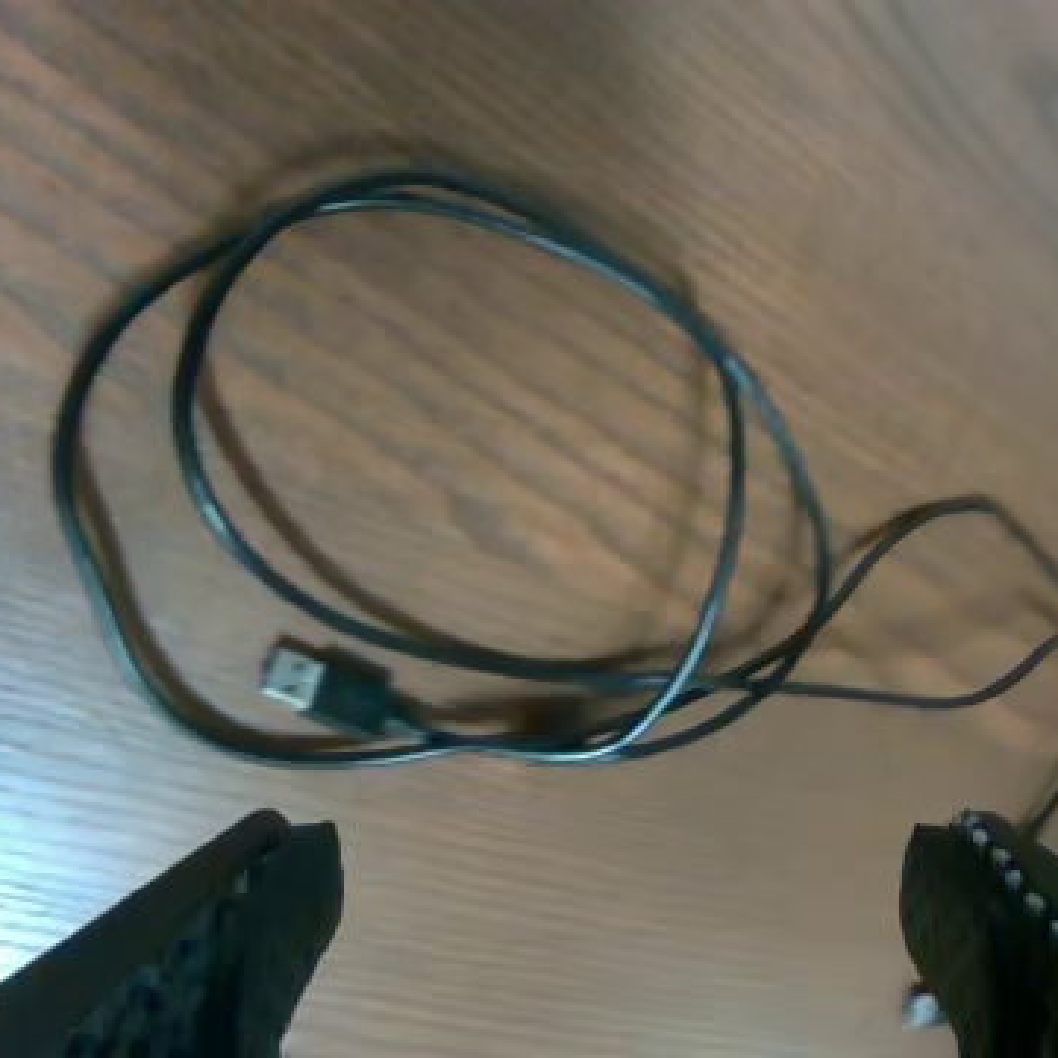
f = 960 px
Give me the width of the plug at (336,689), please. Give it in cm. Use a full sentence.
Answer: A gripper closing on the plug at (336,689) needs an opening of about 1.9 cm.
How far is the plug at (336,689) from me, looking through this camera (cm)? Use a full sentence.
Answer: From the lens, the plug at (336,689) is about 24.7 cm away.
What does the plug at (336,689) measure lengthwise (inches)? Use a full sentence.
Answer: In the real world, the longest dimension of the plug at (336,689) is about 1.5 in.
